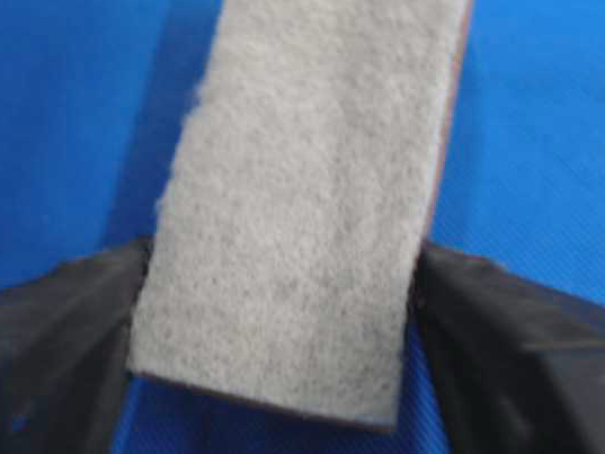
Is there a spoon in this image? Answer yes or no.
no
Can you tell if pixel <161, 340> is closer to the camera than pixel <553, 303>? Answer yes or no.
no
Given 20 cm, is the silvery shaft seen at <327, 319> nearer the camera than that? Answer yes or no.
no silvery shaft visible
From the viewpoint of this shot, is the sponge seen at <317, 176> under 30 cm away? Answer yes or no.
yes
